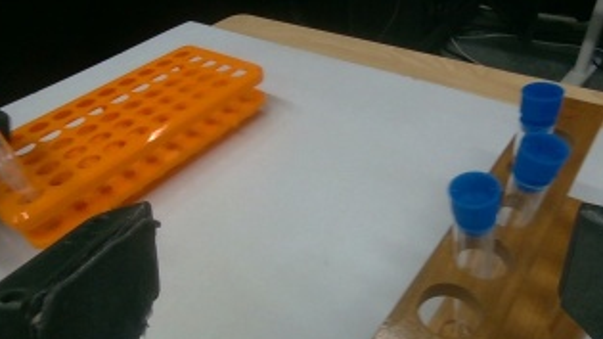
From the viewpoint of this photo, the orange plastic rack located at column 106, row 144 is 33 cm away.
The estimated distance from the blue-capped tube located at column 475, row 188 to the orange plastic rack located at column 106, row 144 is 29 cm.
